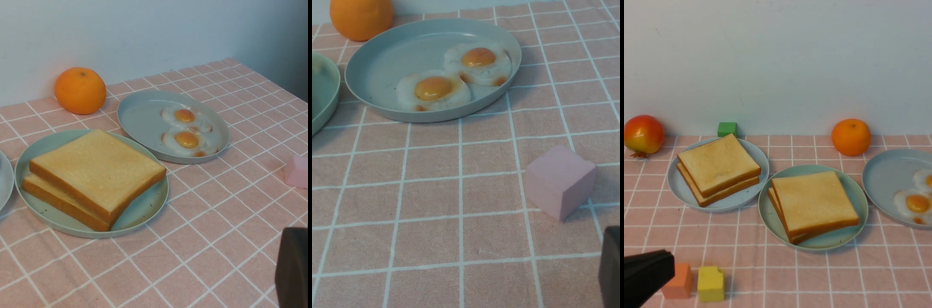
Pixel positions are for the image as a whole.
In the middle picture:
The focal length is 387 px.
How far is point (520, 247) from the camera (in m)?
0.27
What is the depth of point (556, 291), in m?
0.24
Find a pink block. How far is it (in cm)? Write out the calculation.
Pixel: (559, 181)
Edges: (537, 207), (579, 156)
Size in the image = sqrt((579 - 537)**2 + (207 - 156)**2) = 66 px
True size ~ 4.8 cm
Distance = focal length * true size / size in the image = 387 * 4.8 / 66 = 28.1 cm
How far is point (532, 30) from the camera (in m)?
0.49
